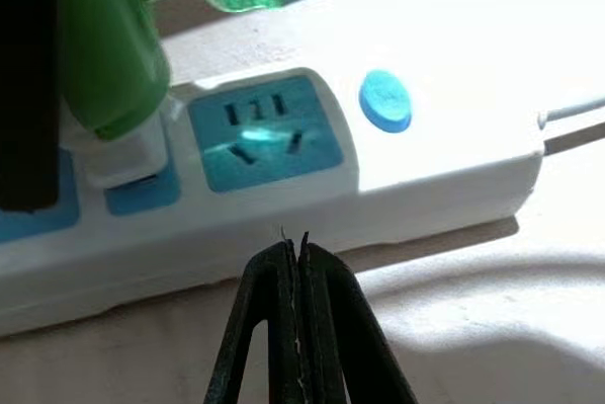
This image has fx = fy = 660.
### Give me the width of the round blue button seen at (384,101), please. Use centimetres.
About 1.5 cm

